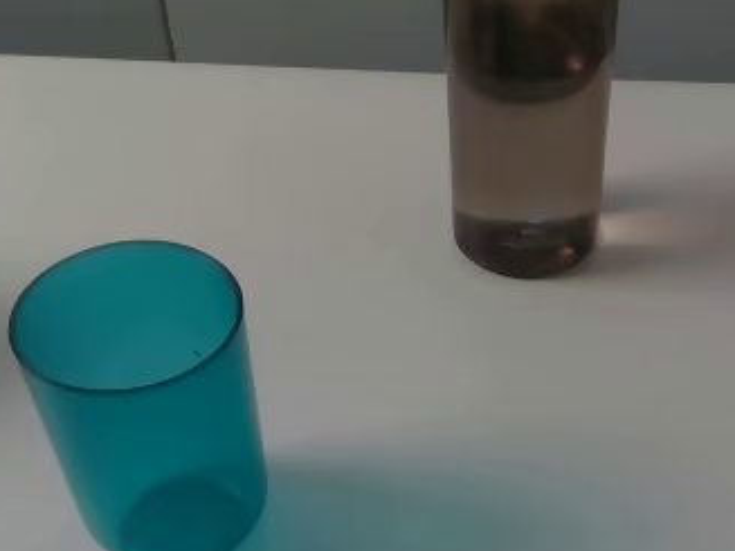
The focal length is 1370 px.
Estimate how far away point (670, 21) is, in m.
0.81
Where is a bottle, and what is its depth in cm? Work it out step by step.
Location: (527, 95)
Endpoints: (448, 98), (608, 98)
Span in pixels = 608 - 448 = 160 px
Actual span ≈ 6.1 cm
Distance from the camera = focal length × actual span / span in pixels = 1370 × 6.1 / 160 = 52.2 cm
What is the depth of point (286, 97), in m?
0.66
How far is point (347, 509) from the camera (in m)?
0.49
